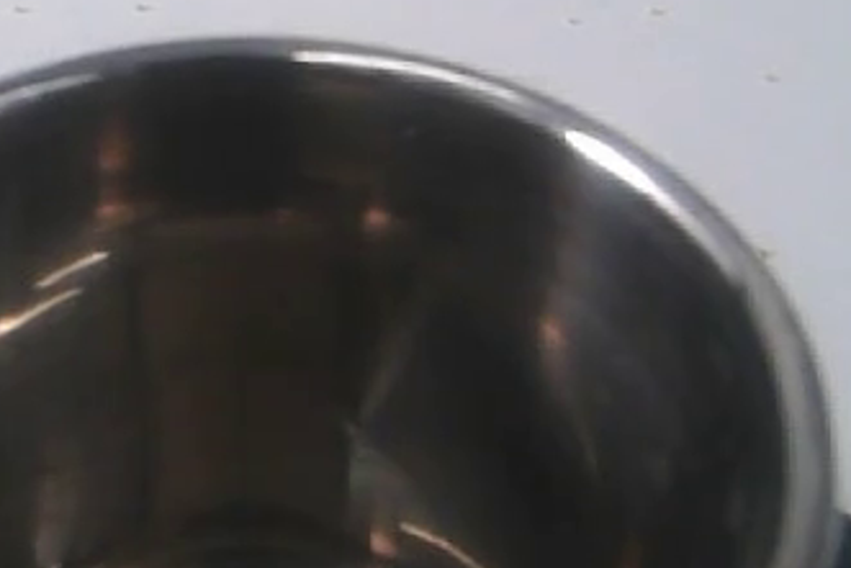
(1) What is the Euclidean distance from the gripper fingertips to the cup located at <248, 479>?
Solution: 0.9 centimetres
